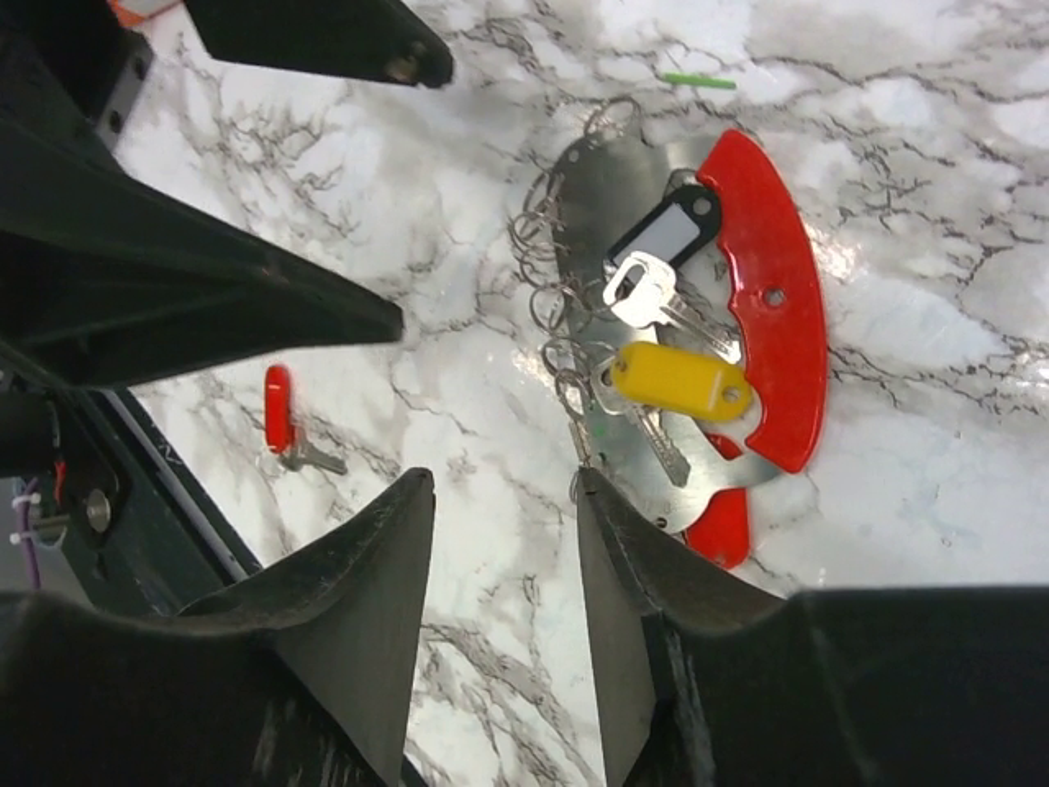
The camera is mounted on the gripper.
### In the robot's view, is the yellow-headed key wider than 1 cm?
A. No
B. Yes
B.

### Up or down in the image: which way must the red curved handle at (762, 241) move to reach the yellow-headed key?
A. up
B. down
B.

